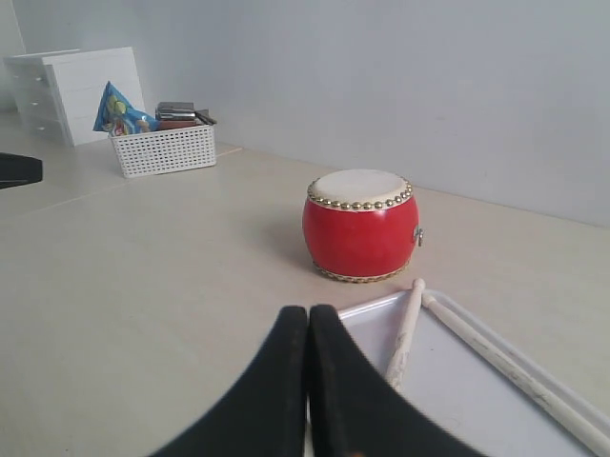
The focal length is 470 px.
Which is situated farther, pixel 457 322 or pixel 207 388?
pixel 457 322

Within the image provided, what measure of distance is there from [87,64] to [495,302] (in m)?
1.267

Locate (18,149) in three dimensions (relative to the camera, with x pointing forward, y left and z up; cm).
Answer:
(135.3, 81.2, 17.2)

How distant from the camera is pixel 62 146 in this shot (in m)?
1.347

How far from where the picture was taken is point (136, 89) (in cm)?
144.4

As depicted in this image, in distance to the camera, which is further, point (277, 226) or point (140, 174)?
point (140, 174)

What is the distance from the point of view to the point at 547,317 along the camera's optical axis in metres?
0.472

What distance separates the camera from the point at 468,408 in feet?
1.215

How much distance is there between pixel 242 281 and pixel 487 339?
28.3 cm

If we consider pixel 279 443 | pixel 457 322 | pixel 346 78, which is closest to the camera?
pixel 279 443

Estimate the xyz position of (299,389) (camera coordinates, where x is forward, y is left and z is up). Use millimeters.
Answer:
(81, 1, -31)

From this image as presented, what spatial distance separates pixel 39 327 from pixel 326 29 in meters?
0.655

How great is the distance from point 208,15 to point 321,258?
767mm

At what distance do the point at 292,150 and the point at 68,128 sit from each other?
2.344 feet

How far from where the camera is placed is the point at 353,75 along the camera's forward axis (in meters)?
0.847

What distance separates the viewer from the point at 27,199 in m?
0.928

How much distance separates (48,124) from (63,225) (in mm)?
779

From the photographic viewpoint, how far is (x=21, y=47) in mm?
2028

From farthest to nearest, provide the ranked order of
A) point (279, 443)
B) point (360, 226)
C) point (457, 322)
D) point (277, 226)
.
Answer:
point (277, 226)
point (360, 226)
point (457, 322)
point (279, 443)

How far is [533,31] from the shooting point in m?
0.614

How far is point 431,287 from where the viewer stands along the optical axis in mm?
533

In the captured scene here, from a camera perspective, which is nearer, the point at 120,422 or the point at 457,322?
the point at 120,422

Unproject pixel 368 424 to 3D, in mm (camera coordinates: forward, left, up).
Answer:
(68, -9, -31)
